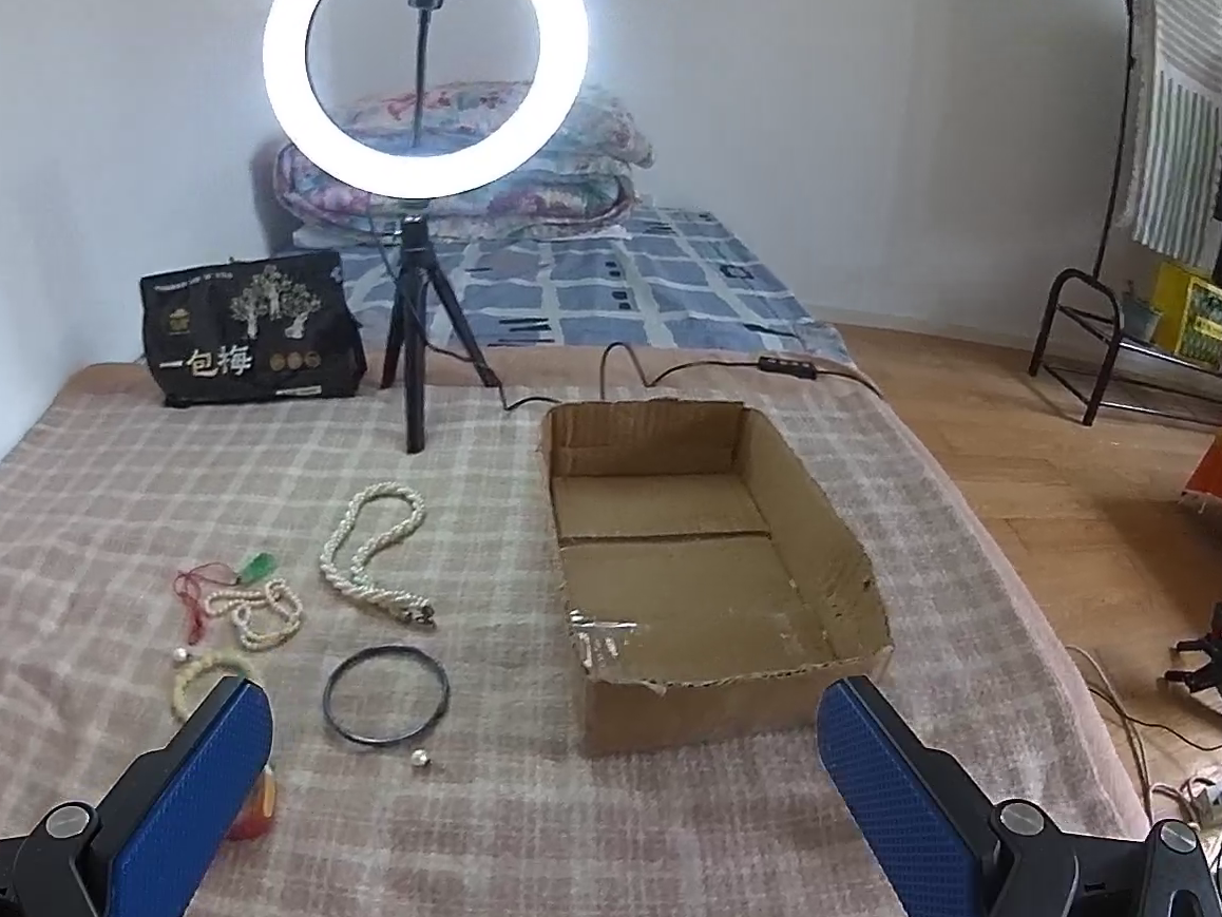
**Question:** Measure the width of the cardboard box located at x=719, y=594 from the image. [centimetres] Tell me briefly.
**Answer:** About 18.4 centimetres across.

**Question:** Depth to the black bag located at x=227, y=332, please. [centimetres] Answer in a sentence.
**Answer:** It's about 58.4 centimetres away.

